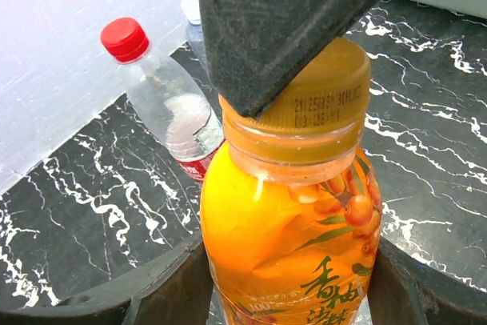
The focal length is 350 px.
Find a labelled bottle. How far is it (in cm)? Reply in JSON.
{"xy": [290, 199], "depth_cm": 9.3}
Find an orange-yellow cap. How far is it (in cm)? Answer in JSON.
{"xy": [319, 107], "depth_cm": 7.7}
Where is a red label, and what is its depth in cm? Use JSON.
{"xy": [194, 167], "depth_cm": 37.3}
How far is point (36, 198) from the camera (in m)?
0.511
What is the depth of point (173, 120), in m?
0.319
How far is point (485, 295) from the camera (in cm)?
7.9
